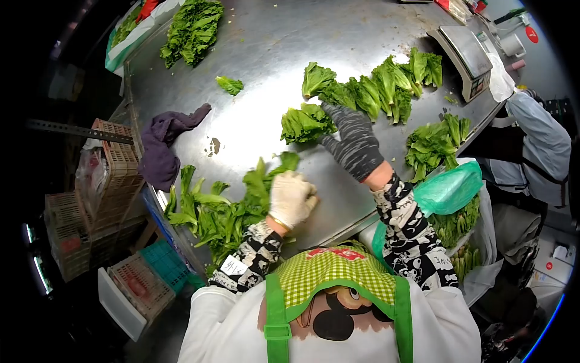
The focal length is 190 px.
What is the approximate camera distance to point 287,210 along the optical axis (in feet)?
1.26

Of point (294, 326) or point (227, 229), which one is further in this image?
point (227, 229)

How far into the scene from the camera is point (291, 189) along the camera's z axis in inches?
15.41

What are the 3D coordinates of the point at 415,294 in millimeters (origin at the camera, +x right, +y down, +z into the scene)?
(170, 164, 198)

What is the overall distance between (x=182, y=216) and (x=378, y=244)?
20.22 inches

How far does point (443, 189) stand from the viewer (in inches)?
14.94

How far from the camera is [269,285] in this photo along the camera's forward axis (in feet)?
0.83

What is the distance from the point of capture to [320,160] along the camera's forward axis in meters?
0.47

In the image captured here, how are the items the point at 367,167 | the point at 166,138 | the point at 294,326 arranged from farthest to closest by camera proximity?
the point at 166,138, the point at 367,167, the point at 294,326

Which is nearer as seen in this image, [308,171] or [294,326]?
[294,326]

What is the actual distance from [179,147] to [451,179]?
77.2 cm

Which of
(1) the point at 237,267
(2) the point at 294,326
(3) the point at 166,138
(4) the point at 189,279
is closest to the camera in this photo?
(2) the point at 294,326

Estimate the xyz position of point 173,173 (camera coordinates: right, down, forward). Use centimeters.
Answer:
(-36.2, -2.9, 43.9)

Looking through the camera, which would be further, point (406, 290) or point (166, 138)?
point (166, 138)

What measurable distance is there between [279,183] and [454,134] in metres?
0.58

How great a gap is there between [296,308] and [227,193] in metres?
0.36

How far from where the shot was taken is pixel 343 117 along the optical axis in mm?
287

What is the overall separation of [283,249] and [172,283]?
1.13m

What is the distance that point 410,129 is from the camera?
1.499ft

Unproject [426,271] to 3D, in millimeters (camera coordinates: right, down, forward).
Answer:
(208, 145, 229)

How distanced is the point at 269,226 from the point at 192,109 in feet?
1.32

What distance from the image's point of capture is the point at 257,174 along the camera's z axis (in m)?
0.44

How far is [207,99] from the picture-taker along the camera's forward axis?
1.452 ft
